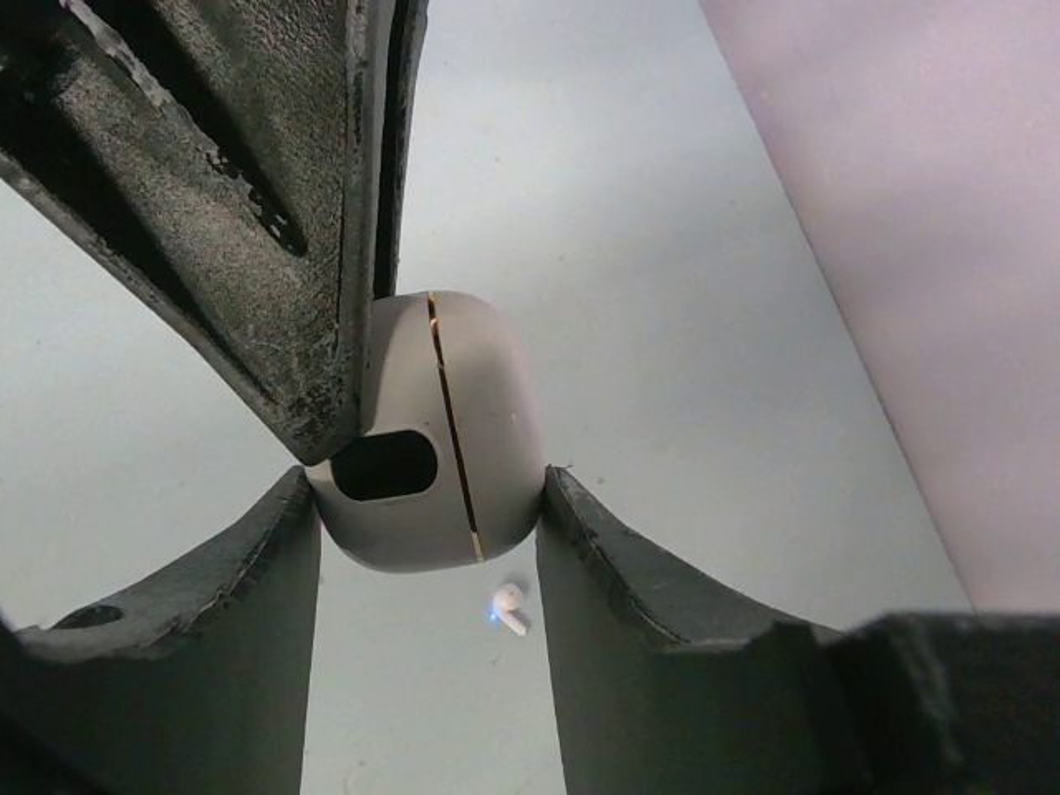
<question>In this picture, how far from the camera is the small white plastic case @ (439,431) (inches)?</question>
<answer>Maybe 4.8 inches.</answer>
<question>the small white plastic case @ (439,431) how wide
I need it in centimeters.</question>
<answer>It measures about 3.6 centimeters.</answer>
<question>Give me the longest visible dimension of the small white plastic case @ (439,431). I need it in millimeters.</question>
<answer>About 51 millimeters.</answer>
